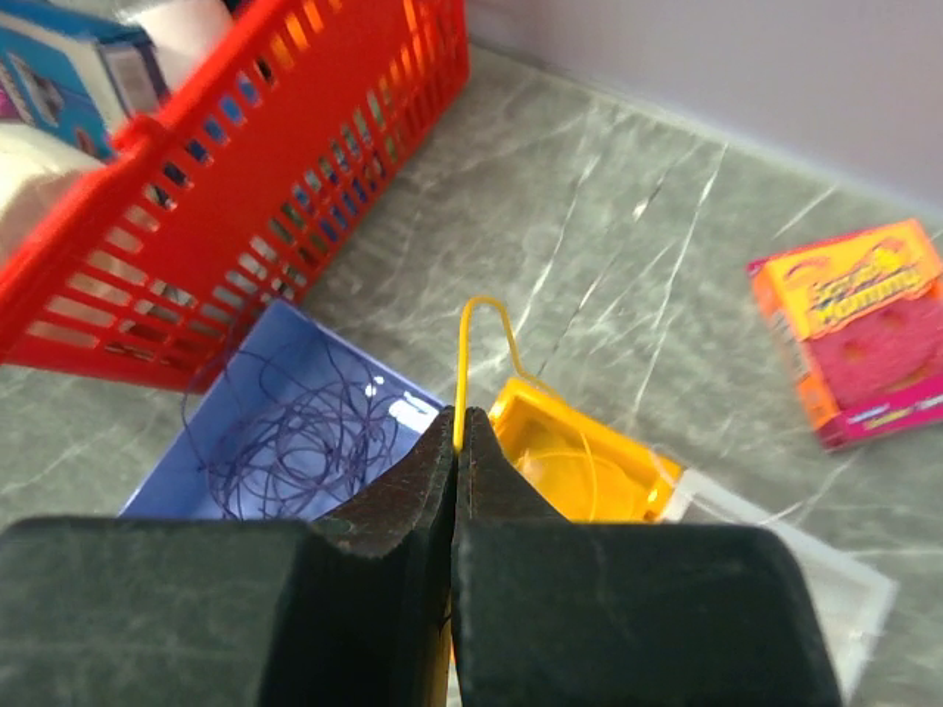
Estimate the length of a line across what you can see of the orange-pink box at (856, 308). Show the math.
Real span: about 13.8 cm
Endpoints: (837, 238), (889, 431)
Span in the image = sqrt((889 - 837)^2 + (431 - 238)^2) = 200 px
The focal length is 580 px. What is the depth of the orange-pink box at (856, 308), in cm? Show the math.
Depth = focal length * real span / span in the image = 580 * 13.8 / 200 = 40.0 cm
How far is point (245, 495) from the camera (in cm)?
46.5
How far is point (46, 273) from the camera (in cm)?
27.6
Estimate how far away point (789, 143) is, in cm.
46.7
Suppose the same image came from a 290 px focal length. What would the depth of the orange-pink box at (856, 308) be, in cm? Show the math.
Depth = focal length * real span / span in the image = 290 * 13.8 / 200 = 20.0 cm
